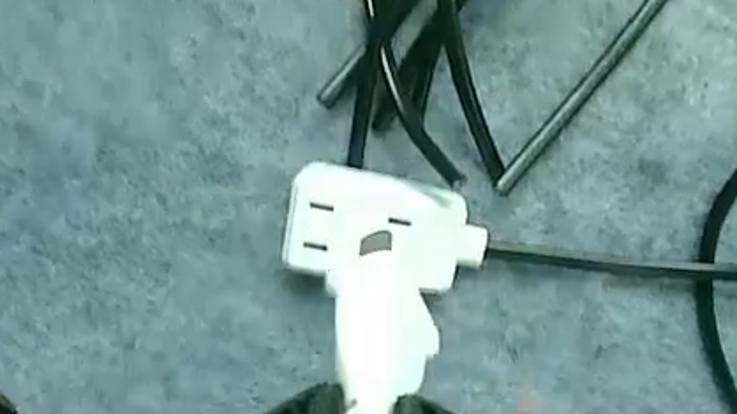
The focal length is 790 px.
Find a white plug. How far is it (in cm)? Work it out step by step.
Position in the image: (337, 203)
Endpoints: (287, 213), (485, 246)
Size in the image = sqrt((485 - 287)**2 + (246 - 213)**2) = 201 px
True size ~ 5.7 cm
Distance = focal length * true size / size in the image = 790 * 5.7 / 201 = 22.4 cm
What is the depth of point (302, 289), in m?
0.24
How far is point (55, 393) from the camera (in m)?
0.25
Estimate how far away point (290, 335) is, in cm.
24.5
